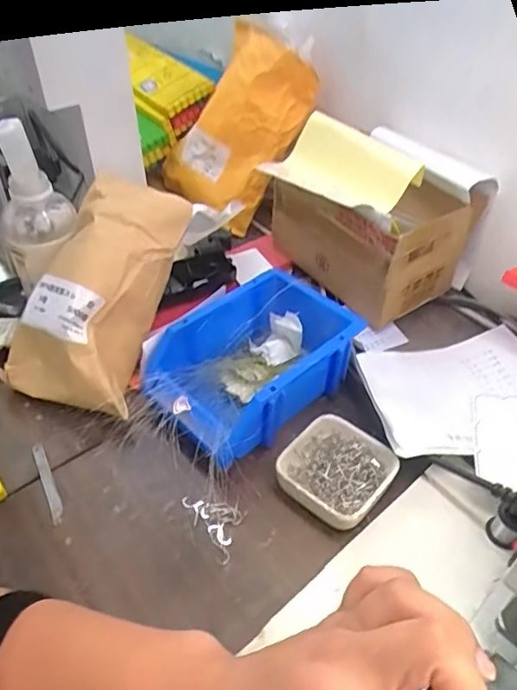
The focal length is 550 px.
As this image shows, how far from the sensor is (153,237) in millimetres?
528

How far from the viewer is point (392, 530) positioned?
43.3cm

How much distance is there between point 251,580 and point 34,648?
165 mm

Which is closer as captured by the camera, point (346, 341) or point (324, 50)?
point (346, 341)

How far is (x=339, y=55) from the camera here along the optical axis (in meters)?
0.646

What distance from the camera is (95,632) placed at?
30.0 centimetres

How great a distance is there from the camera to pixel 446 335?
612 mm

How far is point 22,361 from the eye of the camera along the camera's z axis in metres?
0.512

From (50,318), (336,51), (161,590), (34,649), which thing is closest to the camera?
(34,649)

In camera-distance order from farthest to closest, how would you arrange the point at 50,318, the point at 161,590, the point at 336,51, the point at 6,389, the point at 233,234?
the point at 233,234
the point at 336,51
the point at 6,389
the point at 50,318
the point at 161,590

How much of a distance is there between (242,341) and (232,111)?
31.9 cm

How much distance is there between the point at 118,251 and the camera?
0.516 m

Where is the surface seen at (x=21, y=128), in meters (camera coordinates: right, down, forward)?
(-0.229, -0.209, 0.526)

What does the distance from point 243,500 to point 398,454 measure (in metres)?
0.133

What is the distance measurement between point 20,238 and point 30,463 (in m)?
0.218

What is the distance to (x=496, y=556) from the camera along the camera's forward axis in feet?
1.395

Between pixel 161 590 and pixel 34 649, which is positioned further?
pixel 161 590

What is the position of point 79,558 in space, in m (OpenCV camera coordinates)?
(-0.139, 0.165, 0.424)

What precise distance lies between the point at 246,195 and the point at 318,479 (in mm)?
417

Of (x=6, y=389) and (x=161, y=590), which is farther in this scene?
(x=6, y=389)

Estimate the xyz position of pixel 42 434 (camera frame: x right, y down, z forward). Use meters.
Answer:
(-0.198, 0.082, 0.500)

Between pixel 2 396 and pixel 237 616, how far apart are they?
31.6cm

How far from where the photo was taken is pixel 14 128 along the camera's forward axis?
0.519 metres
